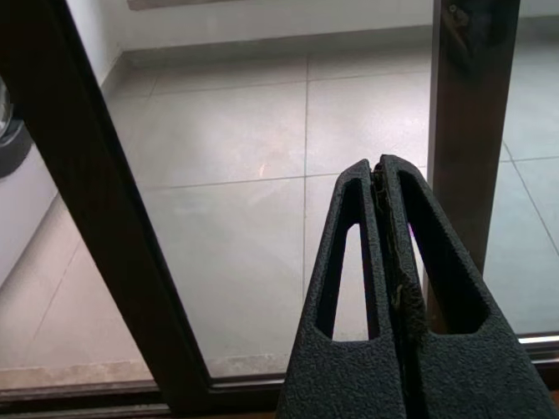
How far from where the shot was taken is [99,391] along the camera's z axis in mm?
1049

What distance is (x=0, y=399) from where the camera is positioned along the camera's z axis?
107.1 cm

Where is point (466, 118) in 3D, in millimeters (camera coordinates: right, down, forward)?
(213, -104, 590)

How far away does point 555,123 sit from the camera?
58.4 centimetres

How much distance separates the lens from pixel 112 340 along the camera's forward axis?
3.913 feet

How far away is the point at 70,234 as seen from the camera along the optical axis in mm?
1441

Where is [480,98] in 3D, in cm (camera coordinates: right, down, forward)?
(22.3, -12.4, 57.2)

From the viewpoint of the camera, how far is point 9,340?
123.0 cm

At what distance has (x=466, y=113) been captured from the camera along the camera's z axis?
1.919ft

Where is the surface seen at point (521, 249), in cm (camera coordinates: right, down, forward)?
(34.7, 5.8, 73.9)

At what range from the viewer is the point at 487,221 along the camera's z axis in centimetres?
70.6

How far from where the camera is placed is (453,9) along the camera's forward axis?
1.697 ft
